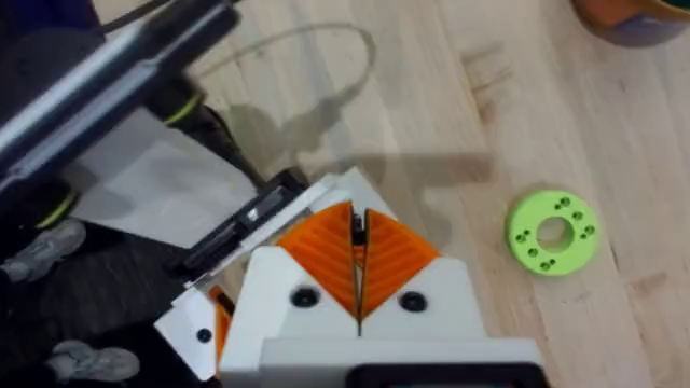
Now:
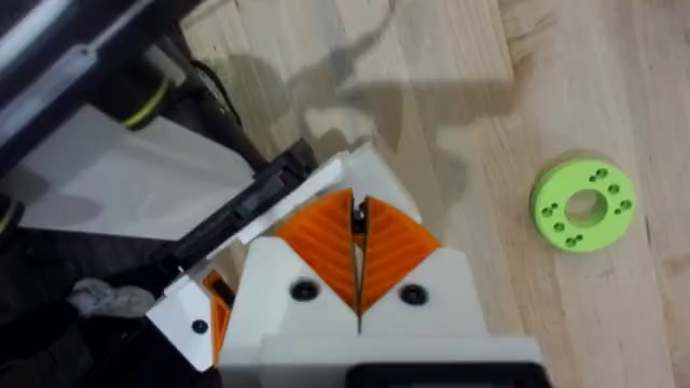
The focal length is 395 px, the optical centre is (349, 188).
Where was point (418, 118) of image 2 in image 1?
[399, 157]
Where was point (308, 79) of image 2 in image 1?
[301, 126]
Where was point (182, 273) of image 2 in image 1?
[189, 286]
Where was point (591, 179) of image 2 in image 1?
[556, 207]
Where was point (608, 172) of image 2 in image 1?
[571, 201]
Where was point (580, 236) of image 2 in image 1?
[553, 260]
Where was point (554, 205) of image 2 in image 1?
[526, 232]
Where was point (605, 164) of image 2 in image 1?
[567, 194]
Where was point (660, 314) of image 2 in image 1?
[636, 335]
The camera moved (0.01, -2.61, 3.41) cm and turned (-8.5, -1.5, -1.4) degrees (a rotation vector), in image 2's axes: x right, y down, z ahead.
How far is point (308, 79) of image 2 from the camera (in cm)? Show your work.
Same point in image 1: (301, 126)
Lens distortion: small
With the camera's turn undone = (301, 126) rotated by (8.5, 1.5, 1.4) degrees = (312, 63)
Parallax in y = 63 − 79 = -16 px
Pixels from centre = 63 − 188 = -125 px
Depth = (focal length × move down − pixels from centre × move ahead) ÷ parallax = (395 × (-2.61) − (-125) × 3.41) ÷ (-16) = (-1030.95 − (-426.25)) ÷ (-16) = -604.7 ÷ (-16) = 37.8 cm
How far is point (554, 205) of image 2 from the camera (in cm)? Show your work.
Same point in image 1: (526, 232)
Lens distortion: small
With the camera's turn undone = (526, 232) rotated by (8.5, 1.5, 1.4) degrees = (537, 178)
Parallax in y = 178 − 205 = -27 px
Pixels from centre = 178 − 188 = -10 px
Depth = (focal length × move down − pixels from centre × move ahead) ÷ parallax = (395 × (-2.61) − (-10) × 3.41) ÷ (-27) = (-1030.95 − (-34.1)) ÷ (-27) = -996.85 ÷ (-27) = 36.9 cm
